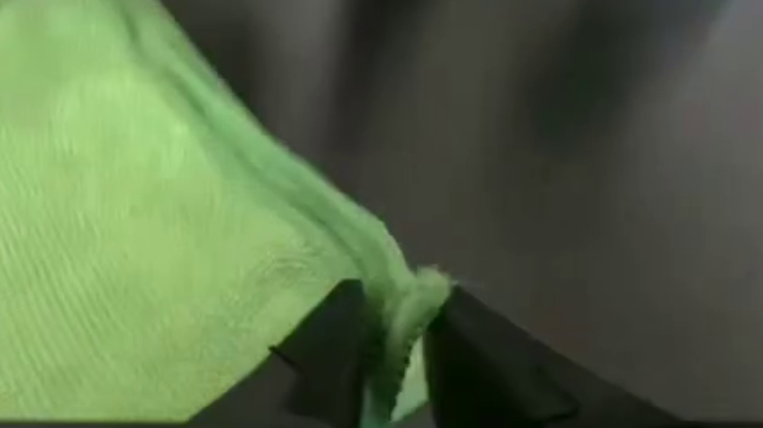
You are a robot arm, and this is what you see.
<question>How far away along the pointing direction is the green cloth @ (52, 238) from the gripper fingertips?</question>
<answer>5.0 cm</answer>
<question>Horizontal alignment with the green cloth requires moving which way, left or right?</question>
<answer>left</answer>
